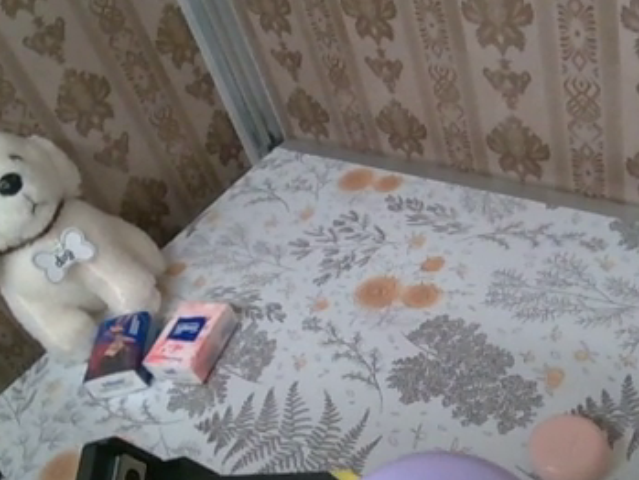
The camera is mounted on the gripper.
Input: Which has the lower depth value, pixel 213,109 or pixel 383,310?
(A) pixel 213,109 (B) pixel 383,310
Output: B
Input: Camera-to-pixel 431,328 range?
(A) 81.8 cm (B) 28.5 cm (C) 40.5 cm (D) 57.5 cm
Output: D
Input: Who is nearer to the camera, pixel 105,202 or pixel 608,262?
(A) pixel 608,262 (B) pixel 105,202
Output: A
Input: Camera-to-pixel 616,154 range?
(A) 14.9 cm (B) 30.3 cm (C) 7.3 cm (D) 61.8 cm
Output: D
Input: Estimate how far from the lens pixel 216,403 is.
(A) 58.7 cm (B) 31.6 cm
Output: A
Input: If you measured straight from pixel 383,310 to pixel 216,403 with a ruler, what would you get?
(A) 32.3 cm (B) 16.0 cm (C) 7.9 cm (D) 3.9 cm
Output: B
